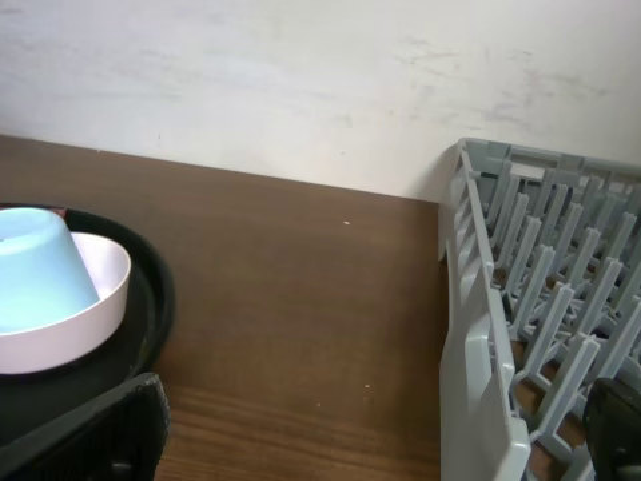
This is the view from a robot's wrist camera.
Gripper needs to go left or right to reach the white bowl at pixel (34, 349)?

left

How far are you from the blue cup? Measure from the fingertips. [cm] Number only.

26.3

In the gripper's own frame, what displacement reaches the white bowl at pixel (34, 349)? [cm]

left by 20.6 / down by 9.9 / forward by 13.7

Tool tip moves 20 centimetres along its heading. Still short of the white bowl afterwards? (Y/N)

N

